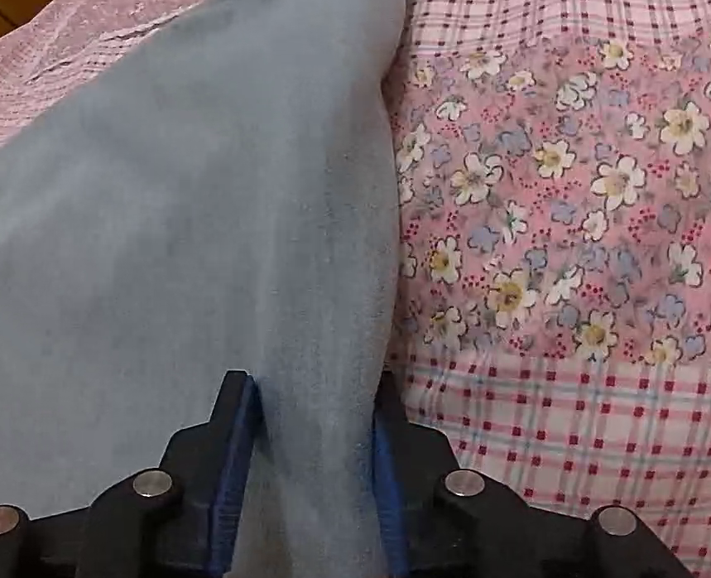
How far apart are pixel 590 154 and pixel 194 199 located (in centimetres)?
10.0

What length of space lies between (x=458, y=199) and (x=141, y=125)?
109 mm

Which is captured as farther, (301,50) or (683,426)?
(301,50)

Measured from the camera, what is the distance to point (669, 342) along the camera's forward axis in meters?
0.077

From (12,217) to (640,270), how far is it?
217 mm

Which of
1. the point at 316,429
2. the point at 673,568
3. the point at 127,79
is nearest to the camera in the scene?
the point at 673,568

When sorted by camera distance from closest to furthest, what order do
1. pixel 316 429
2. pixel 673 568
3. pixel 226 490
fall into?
pixel 673 568 < pixel 226 490 < pixel 316 429

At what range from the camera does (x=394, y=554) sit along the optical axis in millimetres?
72

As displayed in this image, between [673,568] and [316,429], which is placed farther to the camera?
[316,429]

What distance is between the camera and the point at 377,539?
9.2cm

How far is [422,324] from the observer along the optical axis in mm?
105

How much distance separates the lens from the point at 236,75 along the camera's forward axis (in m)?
0.138

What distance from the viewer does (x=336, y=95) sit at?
0.115m

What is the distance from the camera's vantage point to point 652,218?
8.5 centimetres

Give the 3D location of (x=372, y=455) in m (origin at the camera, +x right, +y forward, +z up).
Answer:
(0.004, 0.096, -0.032)

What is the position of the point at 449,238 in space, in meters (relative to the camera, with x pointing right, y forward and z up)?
(0.020, 0.105, 0.010)

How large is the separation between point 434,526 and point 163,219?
10.7cm

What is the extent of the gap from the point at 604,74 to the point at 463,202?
0.047m

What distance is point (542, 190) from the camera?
9.8 centimetres

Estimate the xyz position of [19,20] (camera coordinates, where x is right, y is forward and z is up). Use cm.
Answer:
(-122.5, 138.9, 98.2)

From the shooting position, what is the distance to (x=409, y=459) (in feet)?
0.283

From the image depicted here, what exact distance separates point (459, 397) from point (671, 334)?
4.2 cm

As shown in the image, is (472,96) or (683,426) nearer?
(683,426)
